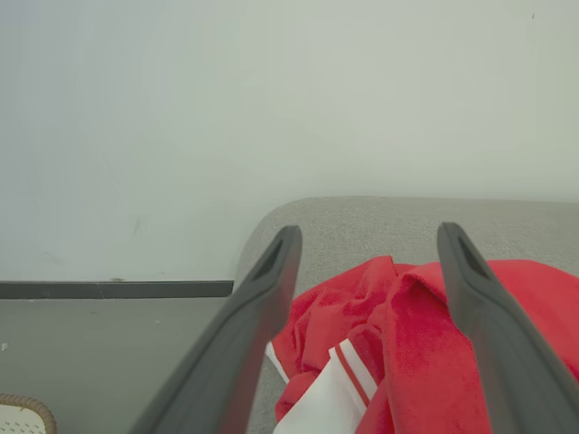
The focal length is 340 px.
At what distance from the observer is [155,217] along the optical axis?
2.052 ft

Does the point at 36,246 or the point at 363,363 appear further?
the point at 36,246

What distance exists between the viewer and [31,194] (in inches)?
23.70

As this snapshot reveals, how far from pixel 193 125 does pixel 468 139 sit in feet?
1.342

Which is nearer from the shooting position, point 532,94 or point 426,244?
point 426,244

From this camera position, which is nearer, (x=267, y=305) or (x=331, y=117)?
(x=267, y=305)

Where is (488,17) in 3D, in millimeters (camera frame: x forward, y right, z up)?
(395, 246, 250)

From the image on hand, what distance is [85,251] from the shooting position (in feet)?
2.216

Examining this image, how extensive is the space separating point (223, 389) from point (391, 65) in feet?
1.545

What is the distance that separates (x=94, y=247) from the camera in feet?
2.194

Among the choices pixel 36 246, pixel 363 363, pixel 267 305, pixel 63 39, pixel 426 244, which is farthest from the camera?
pixel 36 246

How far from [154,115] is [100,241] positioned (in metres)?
0.273

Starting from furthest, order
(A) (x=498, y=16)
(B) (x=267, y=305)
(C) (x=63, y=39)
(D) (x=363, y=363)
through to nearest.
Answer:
(C) (x=63, y=39) → (A) (x=498, y=16) → (D) (x=363, y=363) → (B) (x=267, y=305)

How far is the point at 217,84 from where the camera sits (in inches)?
18.92

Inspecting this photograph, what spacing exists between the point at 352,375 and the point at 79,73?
504 millimetres

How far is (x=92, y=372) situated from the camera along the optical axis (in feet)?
2.031

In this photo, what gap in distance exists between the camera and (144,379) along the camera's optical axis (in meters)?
0.607

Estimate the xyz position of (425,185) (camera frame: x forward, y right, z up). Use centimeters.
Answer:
(55.9, 23.0, 5.5)

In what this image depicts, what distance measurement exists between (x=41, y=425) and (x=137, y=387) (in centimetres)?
17.3

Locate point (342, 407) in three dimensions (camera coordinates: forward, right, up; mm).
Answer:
(165, 26, -93)

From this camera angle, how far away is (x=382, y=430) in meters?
0.145

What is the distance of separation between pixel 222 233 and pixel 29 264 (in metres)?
0.360

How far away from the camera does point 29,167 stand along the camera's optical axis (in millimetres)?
572
